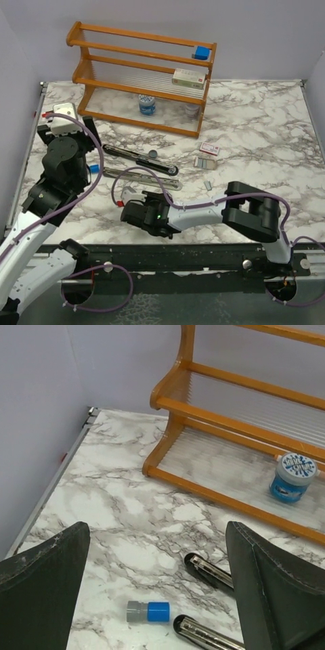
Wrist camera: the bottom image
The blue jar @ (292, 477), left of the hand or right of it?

From what I can see, right.

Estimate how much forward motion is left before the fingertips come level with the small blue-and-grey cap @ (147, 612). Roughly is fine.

5 centimetres in the pointing direction.

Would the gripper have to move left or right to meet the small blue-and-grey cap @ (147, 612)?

Should be left.

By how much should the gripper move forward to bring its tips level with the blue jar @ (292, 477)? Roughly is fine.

Roughly 25 centimetres.

